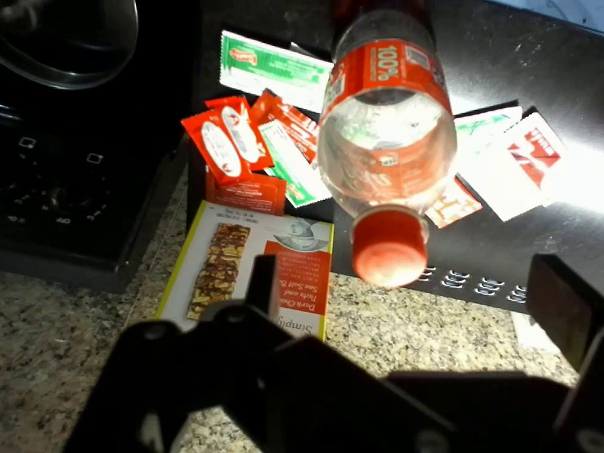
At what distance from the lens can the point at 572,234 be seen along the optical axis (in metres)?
0.45

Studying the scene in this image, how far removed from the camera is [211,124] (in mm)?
397

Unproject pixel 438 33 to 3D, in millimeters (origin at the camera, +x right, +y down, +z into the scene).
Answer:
(98, -139, 328)

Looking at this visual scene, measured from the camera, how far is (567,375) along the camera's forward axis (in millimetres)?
559

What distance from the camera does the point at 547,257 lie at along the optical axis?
0.494ft

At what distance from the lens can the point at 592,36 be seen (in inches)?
12.57

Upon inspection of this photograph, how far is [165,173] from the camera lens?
56.4cm

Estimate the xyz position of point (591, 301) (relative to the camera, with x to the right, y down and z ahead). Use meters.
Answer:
(0.080, 0.021, 0.124)

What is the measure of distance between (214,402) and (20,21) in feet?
1.55

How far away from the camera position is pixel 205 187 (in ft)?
1.48

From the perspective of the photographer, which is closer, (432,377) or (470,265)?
(432,377)

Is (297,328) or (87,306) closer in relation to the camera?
(297,328)

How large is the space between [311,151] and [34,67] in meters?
0.35

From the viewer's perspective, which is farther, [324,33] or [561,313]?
[324,33]

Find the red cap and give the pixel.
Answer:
[389,249]

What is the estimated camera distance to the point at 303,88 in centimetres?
36.8

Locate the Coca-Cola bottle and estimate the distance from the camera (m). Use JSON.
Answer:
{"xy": [389, 145], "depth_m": 0.232}

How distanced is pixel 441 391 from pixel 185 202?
1.850ft

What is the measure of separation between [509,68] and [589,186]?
0.486 feet
